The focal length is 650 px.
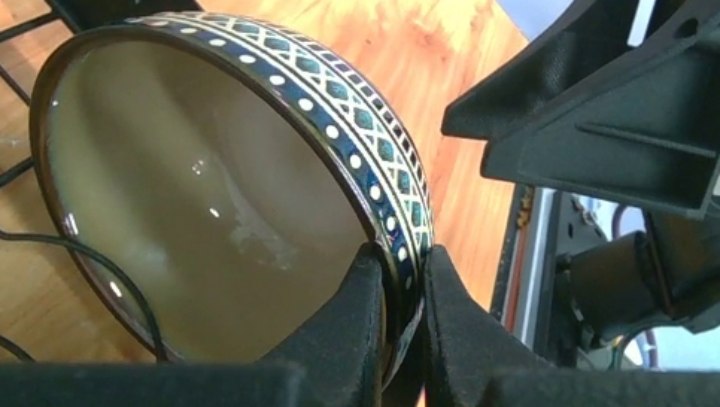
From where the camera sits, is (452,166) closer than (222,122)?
No

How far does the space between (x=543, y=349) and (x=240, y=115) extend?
0.29m

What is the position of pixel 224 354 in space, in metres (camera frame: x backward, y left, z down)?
(-0.195, 0.040, 0.044)

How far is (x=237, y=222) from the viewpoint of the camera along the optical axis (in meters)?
0.18

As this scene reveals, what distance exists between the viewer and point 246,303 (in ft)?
0.62

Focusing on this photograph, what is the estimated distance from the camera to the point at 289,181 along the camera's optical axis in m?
0.17

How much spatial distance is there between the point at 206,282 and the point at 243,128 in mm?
53

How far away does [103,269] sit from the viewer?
196 millimetres

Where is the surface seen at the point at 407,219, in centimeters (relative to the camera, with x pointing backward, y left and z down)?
(-13.5, -1.0, 0.3)

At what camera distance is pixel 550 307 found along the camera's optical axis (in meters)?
0.41

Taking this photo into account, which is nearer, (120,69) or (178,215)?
(120,69)

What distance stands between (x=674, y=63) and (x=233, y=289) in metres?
0.16

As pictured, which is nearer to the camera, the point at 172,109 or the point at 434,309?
the point at 434,309

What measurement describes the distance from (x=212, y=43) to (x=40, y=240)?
11.6 cm

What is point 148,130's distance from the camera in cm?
17.4

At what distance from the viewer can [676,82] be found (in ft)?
0.69

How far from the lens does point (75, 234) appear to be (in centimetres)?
19.1

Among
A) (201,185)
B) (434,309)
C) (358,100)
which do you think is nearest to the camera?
(434,309)

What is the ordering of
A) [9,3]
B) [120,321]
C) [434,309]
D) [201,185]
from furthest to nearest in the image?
1. [9,3]
2. [120,321]
3. [201,185]
4. [434,309]

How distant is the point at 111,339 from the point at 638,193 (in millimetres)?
186

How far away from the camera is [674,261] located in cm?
36.5

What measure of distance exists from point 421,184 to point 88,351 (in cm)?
12.9

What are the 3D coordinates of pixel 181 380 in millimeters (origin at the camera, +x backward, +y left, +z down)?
(-35, 9, 9)
